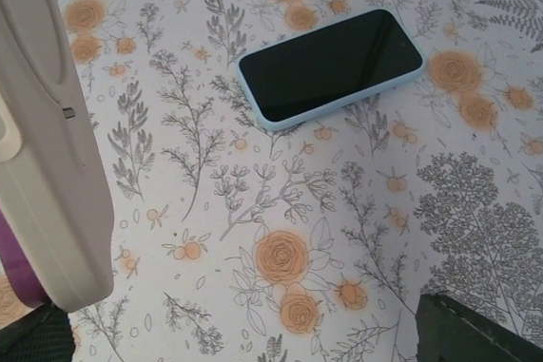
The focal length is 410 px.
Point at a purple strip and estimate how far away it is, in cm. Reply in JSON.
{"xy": [7, 251], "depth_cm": 8.8}
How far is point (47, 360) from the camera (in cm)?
8.4
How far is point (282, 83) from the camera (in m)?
0.337
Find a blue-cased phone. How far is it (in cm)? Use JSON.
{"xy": [329, 65], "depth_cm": 34.2}
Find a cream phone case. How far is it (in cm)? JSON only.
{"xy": [14, 136], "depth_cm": 7.9}
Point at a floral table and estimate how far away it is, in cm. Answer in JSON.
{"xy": [234, 203], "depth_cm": 31.5}
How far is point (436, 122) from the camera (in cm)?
33.3
